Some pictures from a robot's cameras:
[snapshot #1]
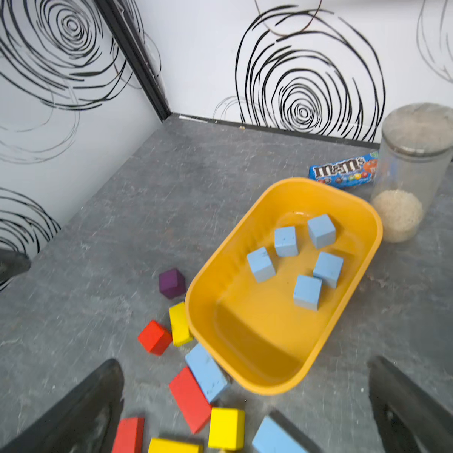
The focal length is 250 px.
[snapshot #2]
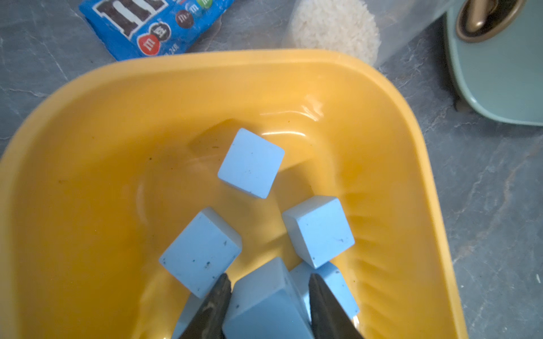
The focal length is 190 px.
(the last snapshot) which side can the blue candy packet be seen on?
Left.
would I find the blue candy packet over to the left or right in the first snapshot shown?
Right.
